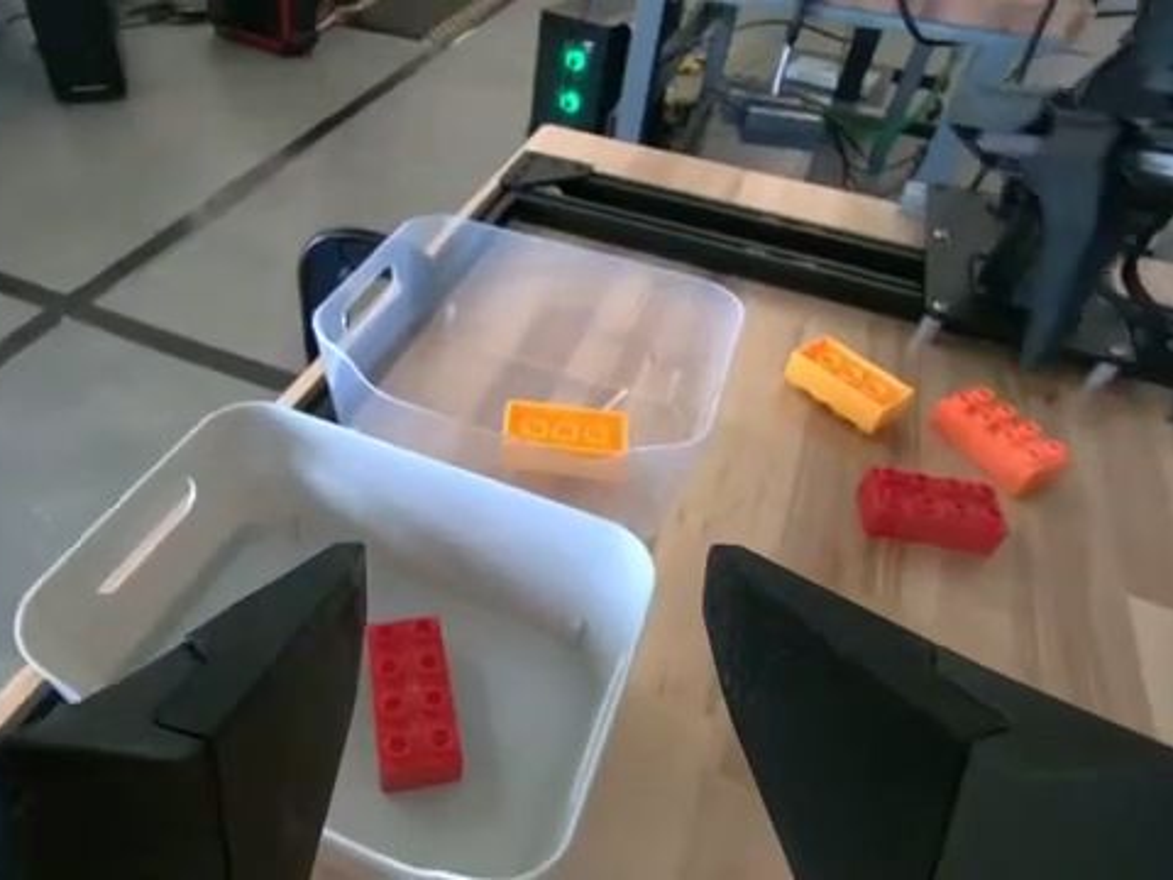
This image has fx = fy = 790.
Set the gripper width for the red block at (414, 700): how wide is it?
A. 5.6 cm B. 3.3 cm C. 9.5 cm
B
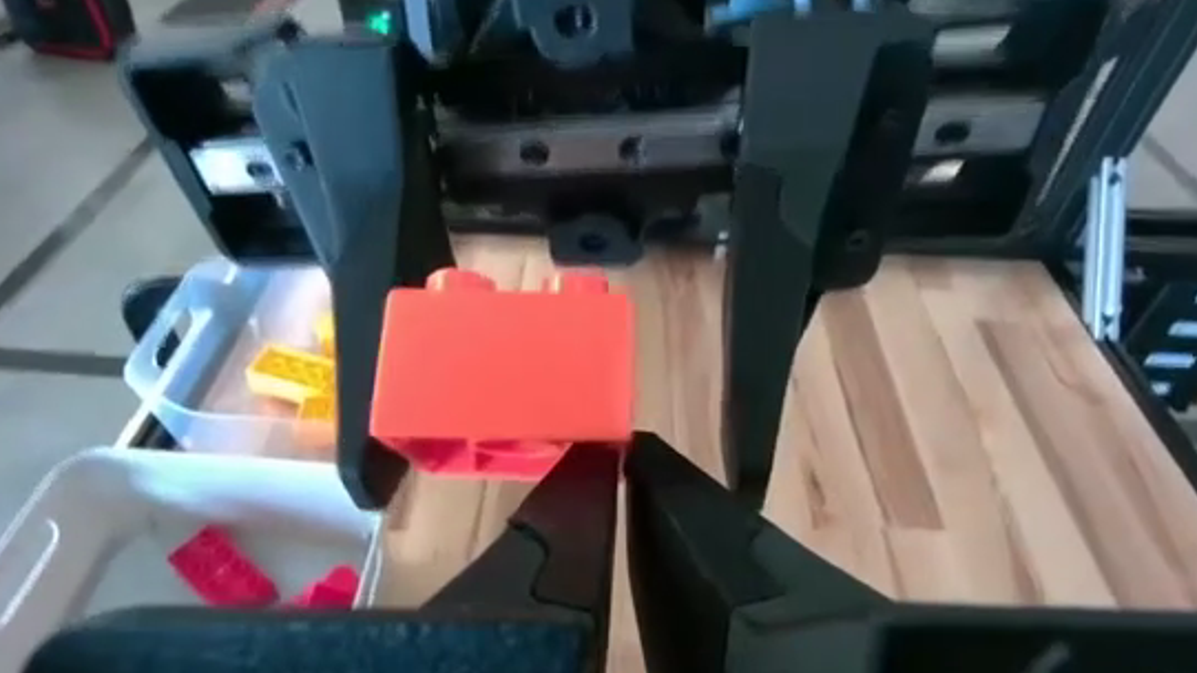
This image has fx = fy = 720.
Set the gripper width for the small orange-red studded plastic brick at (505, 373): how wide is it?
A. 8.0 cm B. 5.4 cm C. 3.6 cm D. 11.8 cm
C
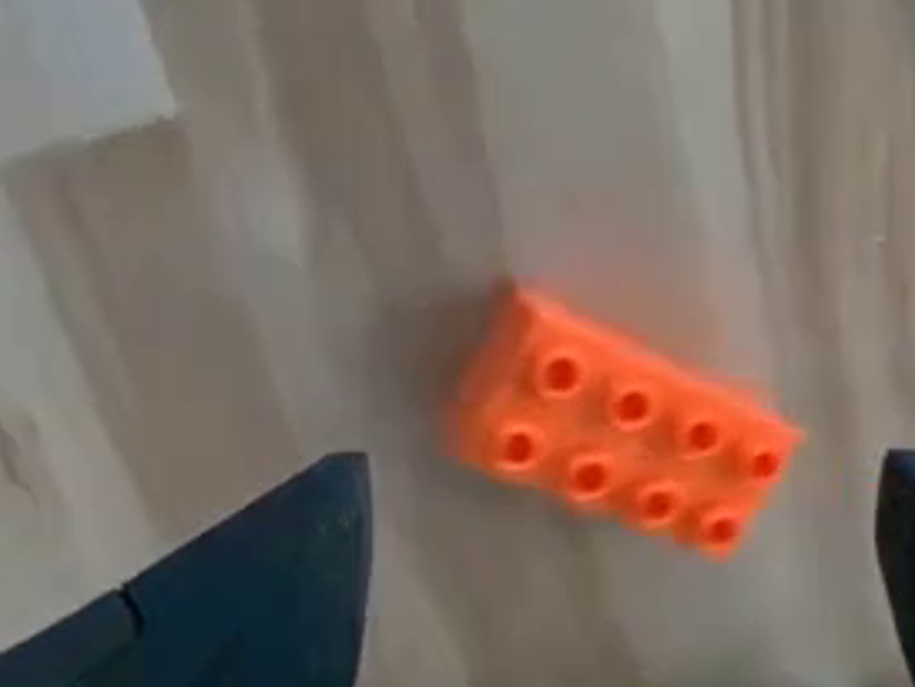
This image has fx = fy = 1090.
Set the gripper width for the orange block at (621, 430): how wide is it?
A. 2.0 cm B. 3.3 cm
B
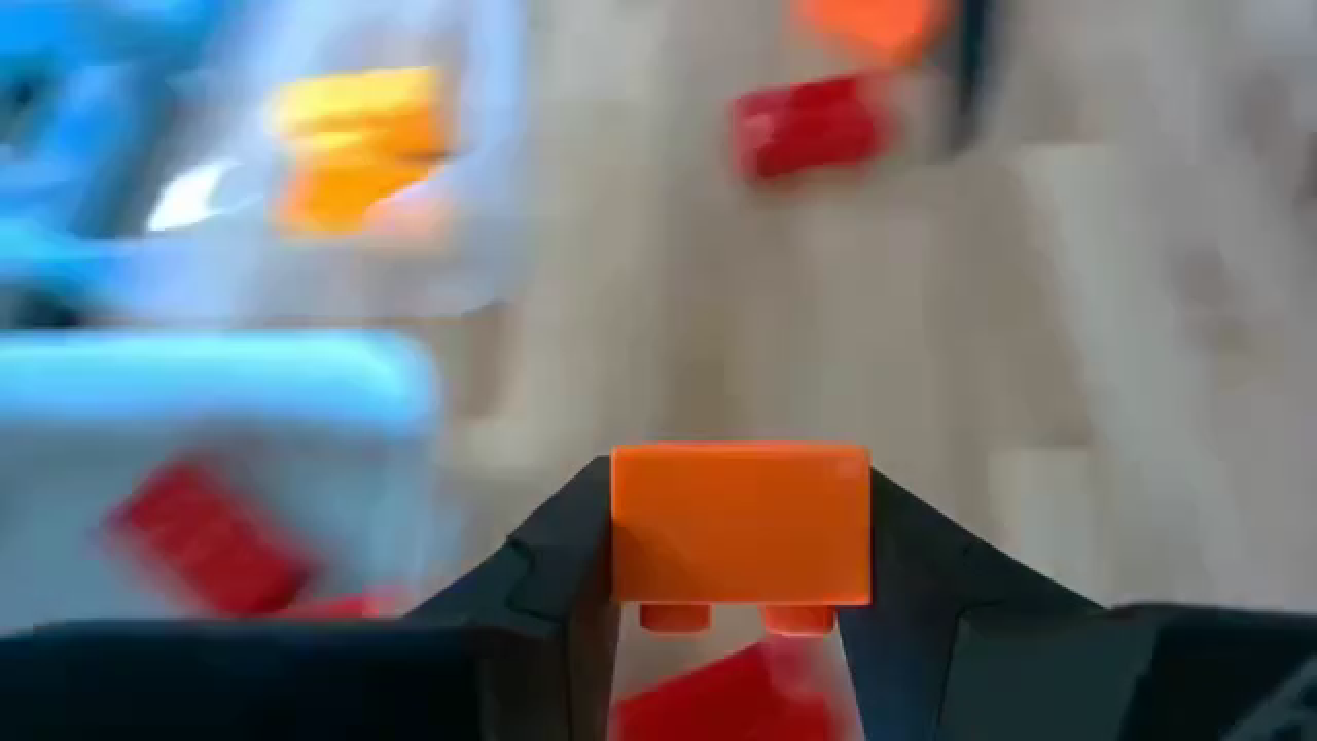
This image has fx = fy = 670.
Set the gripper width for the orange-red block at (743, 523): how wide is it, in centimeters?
1.9 cm.
